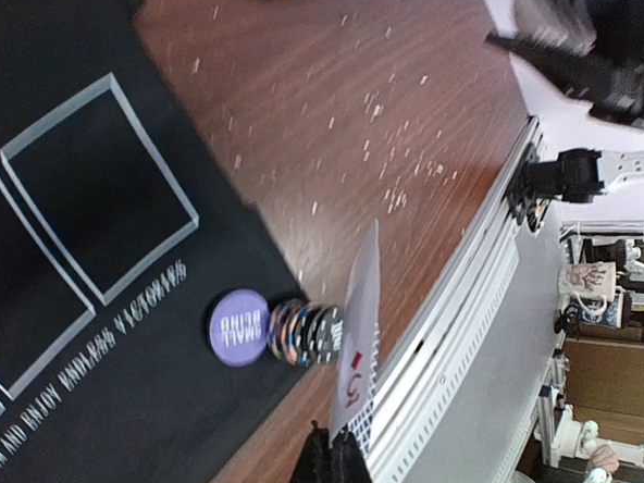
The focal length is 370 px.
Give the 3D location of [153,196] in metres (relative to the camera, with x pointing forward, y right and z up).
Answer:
(0.184, -0.091, 0.025)

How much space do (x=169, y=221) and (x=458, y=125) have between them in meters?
0.367

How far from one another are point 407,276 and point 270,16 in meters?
0.259

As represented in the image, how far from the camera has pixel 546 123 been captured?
0.659 metres

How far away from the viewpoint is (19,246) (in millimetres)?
139

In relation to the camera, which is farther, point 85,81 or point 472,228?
point 472,228

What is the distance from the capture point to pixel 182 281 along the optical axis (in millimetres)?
198

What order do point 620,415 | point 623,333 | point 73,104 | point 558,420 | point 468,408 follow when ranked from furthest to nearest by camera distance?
point 623,333, point 620,415, point 558,420, point 468,408, point 73,104

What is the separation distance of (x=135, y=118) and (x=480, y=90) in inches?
18.67

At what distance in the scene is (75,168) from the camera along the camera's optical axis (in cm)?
15.6

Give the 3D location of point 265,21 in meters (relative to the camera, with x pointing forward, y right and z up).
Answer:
(0.241, -0.042, 0.166)

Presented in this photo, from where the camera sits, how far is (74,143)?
154 mm

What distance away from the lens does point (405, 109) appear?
34.8cm

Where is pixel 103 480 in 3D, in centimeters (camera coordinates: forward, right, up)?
(15.6, -12.9, -13.7)

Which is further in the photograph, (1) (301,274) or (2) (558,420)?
(2) (558,420)

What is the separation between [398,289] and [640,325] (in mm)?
3125

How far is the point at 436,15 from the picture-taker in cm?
40.6

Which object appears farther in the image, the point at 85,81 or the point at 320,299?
the point at 320,299

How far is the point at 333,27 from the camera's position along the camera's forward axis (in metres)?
0.285

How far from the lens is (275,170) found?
0.248 meters

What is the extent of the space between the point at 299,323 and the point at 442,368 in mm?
233

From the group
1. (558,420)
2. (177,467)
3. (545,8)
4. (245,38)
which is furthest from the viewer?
(558,420)

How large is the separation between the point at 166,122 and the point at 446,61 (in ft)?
1.221
